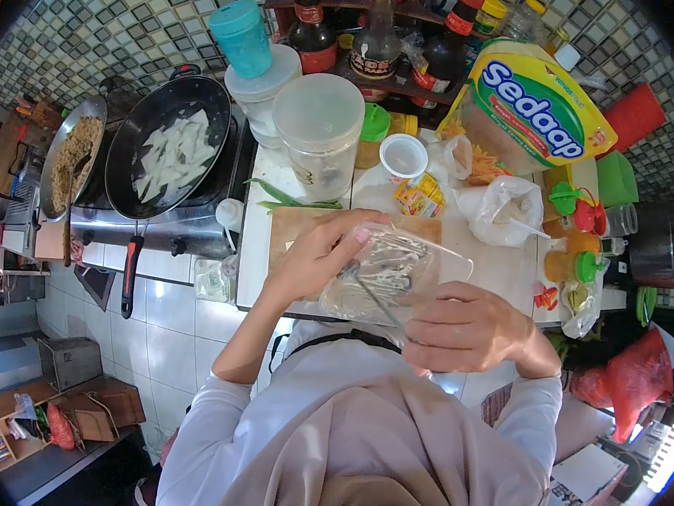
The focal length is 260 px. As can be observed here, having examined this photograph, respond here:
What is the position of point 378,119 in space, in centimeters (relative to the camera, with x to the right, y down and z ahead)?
(5.7, -18.2, 31.7)

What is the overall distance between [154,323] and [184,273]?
3.479ft

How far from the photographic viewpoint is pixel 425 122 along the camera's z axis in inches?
17.86

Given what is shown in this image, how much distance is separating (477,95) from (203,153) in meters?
0.509

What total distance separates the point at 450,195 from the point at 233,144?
47.1 cm

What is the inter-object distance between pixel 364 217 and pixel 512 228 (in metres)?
0.259

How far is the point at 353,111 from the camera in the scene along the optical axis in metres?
0.220

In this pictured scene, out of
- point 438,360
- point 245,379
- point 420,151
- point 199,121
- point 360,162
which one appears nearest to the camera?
point 438,360

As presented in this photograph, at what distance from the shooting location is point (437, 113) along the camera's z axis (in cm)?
43.2

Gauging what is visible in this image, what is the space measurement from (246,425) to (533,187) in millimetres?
480

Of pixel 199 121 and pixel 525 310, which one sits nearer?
pixel 525 310

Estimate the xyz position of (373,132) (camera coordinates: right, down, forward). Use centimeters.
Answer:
(5.0, -16.2, 32.1)

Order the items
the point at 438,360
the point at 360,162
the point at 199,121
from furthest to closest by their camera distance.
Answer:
the point at 199,121
the point at 360,162
the point at 438,360

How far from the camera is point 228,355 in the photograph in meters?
0.294

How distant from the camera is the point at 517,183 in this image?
0.317 m

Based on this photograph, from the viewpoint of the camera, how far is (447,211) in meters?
0.429

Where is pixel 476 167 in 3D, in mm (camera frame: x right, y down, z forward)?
(227, -141, 362)

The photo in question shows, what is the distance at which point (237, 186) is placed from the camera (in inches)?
21.81

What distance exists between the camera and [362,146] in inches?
15.01

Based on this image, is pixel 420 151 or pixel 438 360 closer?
pixel 438 360

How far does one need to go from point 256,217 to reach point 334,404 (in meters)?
0.329

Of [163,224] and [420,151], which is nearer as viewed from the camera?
[420,151]

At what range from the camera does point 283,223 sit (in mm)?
363
